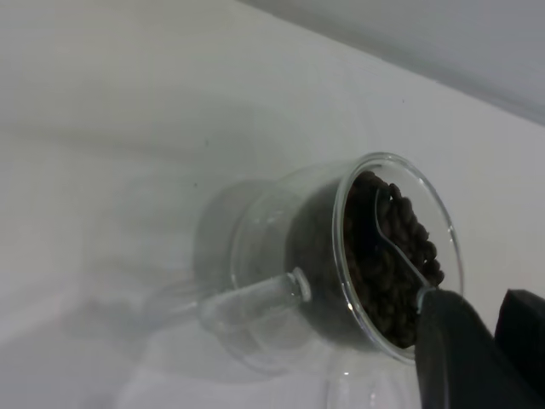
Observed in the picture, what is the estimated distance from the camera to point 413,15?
0.355 meters

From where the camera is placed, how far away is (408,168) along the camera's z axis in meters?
0.227

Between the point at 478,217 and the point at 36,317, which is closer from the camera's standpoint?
the point at 36,317

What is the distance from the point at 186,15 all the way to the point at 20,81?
0.097 m

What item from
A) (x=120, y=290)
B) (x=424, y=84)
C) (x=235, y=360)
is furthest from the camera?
(x=424, y=84)

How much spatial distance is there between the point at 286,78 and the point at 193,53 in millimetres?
64

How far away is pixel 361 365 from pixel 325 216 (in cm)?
13.3

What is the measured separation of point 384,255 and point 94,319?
113mm

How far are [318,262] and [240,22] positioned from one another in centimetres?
16.2

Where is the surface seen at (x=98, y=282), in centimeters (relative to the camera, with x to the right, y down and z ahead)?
(-7.0, 2.8, 20.5)

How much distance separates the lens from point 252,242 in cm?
25.7

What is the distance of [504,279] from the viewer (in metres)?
0.431

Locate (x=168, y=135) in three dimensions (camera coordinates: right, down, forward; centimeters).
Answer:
(-5.1, -3.5, 24.3)

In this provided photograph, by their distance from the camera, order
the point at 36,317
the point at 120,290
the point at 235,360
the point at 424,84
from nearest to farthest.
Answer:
1. the point at 36,317
2. the point at 120,290
3. the point at 235,360
4. the point at 424,84

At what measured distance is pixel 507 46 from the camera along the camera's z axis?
0.416 metres

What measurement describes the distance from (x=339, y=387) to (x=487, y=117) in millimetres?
314

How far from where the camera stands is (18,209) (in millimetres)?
192

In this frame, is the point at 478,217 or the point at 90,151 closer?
the point at 90,151

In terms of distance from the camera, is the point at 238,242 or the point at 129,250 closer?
the point at 129,250

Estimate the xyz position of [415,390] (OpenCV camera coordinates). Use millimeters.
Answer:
(83, 110, 321)

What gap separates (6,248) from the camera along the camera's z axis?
0.609 feet

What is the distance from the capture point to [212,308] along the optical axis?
0.237m

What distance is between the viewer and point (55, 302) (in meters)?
0.192
